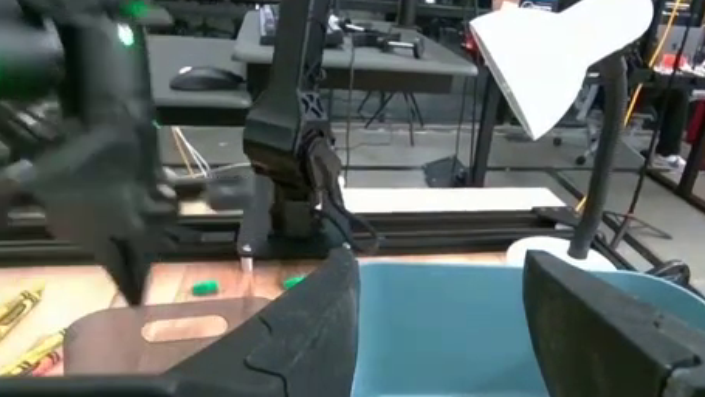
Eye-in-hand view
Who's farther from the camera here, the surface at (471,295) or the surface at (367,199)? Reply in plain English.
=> The surface at (367,199) is farther.
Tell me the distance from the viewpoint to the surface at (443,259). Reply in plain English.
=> It's about 23.0 inches away.
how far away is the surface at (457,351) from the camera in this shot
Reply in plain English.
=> Somewhere near 14.9 inches.
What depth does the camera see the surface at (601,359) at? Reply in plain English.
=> The depth is 2.8 inches.
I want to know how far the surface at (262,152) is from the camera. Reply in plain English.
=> That's 20.2 inches.
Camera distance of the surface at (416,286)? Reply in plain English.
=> 13.9 inches or so.
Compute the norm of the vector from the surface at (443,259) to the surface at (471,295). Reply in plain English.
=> Around 8.7 inches.
